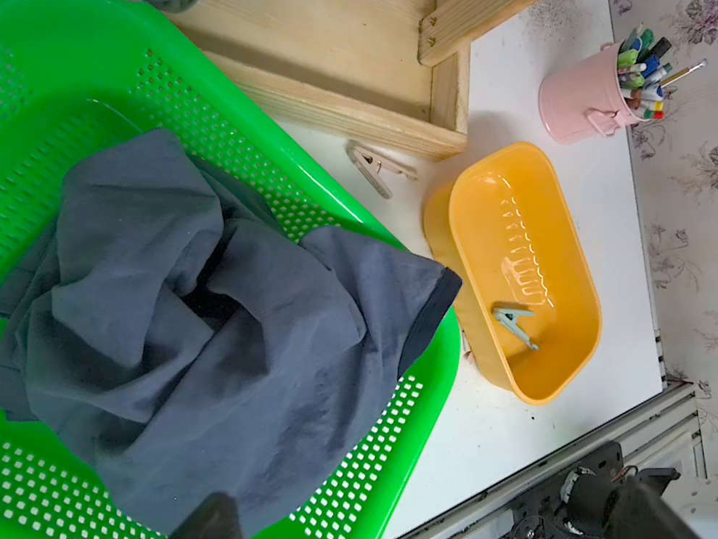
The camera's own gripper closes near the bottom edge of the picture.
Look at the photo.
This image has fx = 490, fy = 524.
I need the approach-axis distance from the fingertips to the tan plastic clothespin at column 370, row 161. (Unit: centimetres) Answer in JSON.
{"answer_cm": 39.5}
State whether the tan plastic clothespin at column 370, row 161 appears left or right of the gripper. Answer in JSON.
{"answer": "left"}
